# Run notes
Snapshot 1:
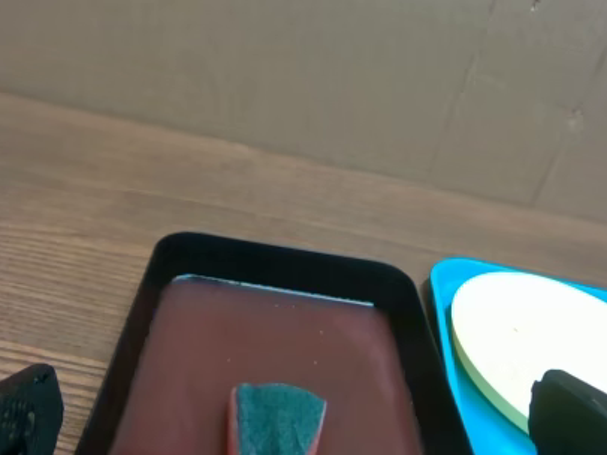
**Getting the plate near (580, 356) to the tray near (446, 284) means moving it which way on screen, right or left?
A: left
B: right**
A

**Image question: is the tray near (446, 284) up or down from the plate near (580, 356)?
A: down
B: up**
B

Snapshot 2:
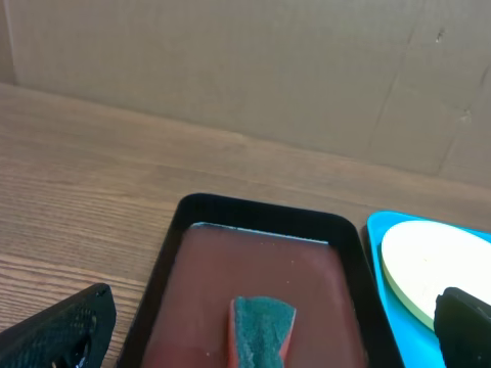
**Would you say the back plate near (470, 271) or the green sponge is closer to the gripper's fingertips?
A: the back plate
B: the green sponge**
B

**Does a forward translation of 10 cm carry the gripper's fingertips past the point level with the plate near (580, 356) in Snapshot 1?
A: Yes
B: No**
B

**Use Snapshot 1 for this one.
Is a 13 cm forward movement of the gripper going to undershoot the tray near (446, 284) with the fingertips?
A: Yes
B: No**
A

